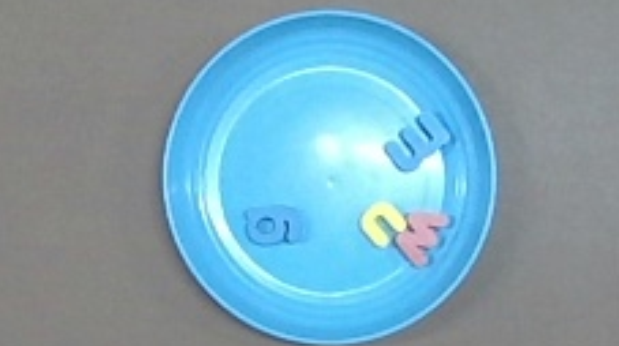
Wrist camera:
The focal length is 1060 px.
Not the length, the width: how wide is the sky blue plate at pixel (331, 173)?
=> 19.9cm.
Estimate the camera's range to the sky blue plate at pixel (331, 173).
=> 64.4cm.
